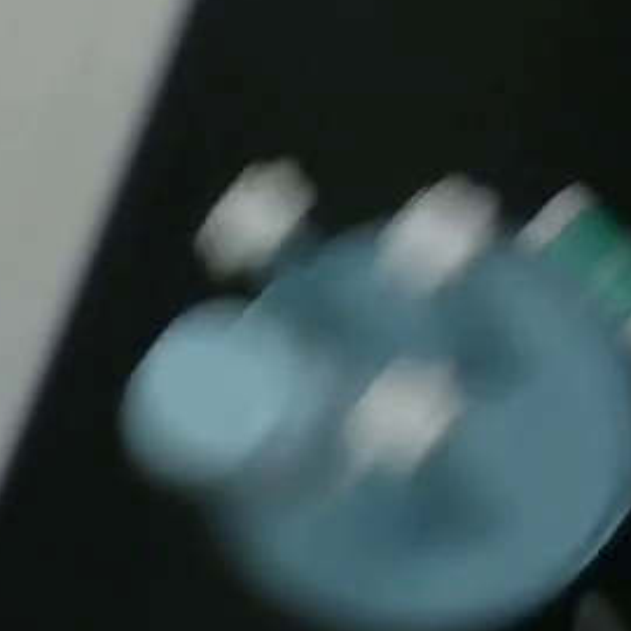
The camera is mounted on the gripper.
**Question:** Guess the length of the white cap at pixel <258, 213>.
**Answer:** ~70 mm.

